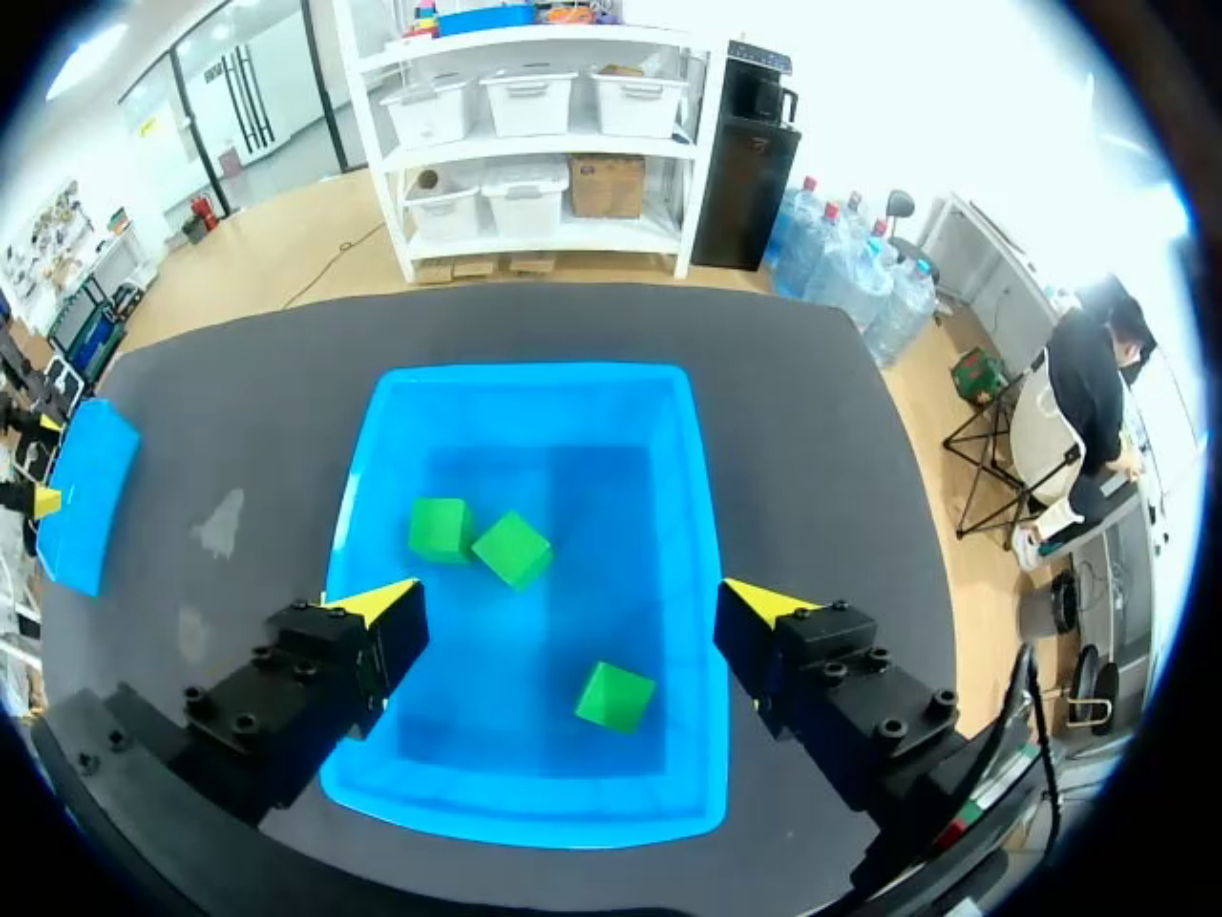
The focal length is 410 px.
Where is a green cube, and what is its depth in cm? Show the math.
Pixel: (510, 545)
Edge pixels: (494, 570), (534, 531)
Apparent span = √((534 - 494)² + (570 - 531)²) = 56 px
Physical span ≈ 2.8 cm
Distance from the camera = focal length · physical span / apparent span = 410 · 2.8 / 56 = 20.5 cm
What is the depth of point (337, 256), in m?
1.596
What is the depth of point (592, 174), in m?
1.241
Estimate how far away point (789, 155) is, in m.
1.027
